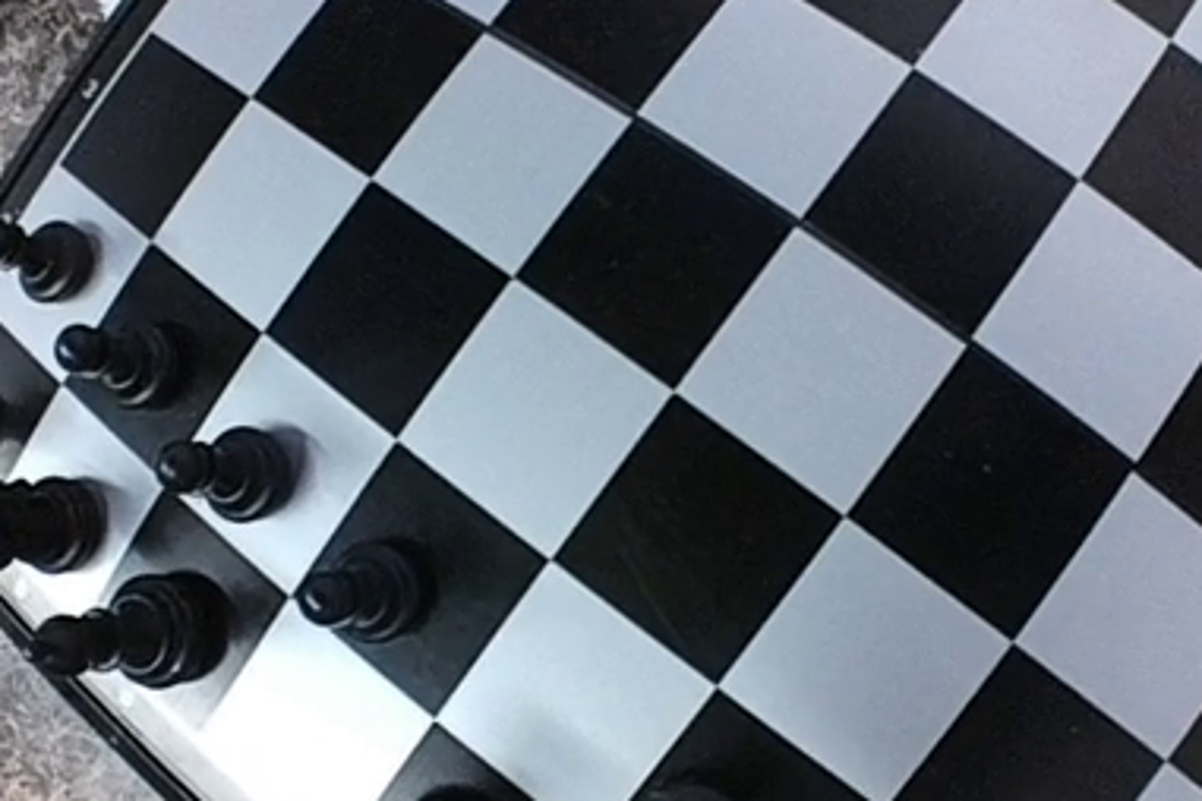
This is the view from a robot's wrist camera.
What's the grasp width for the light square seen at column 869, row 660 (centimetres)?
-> 3.1 cm
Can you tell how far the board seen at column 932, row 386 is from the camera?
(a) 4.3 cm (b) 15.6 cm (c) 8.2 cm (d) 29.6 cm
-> b
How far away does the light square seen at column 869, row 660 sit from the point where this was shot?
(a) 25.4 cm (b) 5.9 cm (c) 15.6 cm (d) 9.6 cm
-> c
